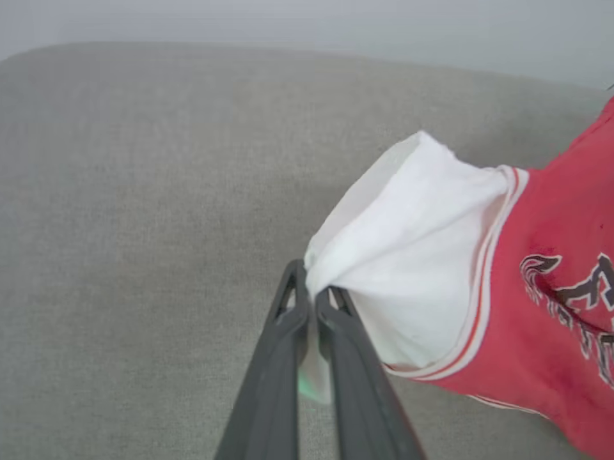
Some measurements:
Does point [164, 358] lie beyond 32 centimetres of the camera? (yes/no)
no

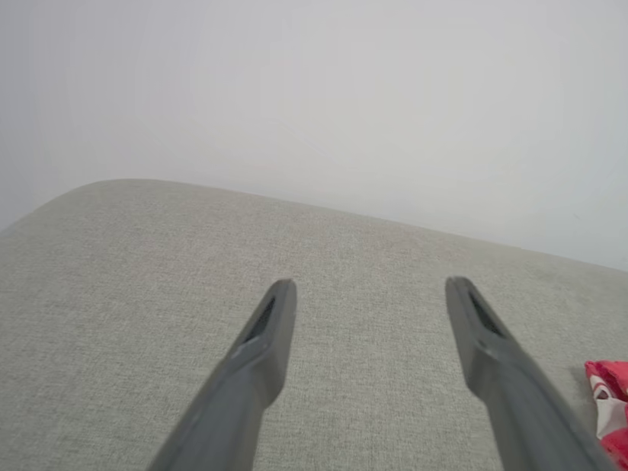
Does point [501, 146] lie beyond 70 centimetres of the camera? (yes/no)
no

